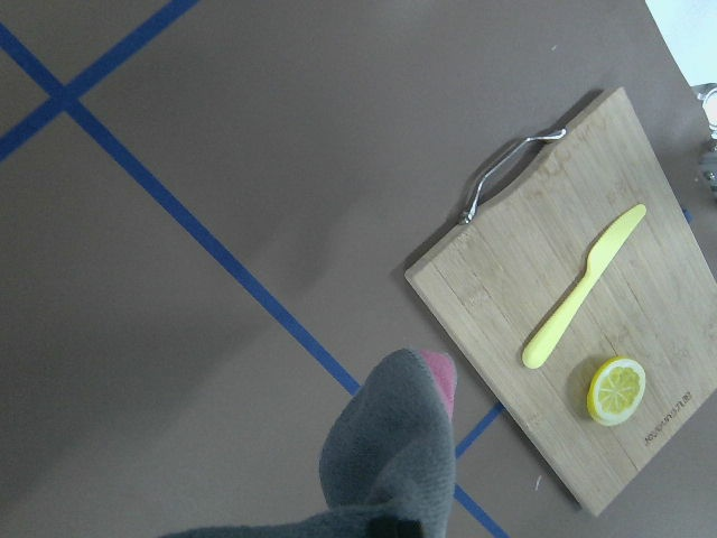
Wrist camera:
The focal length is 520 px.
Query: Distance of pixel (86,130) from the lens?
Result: 31.4 cm
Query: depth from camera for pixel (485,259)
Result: 41.0 cm
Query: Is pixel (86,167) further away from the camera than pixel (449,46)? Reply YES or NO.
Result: NO
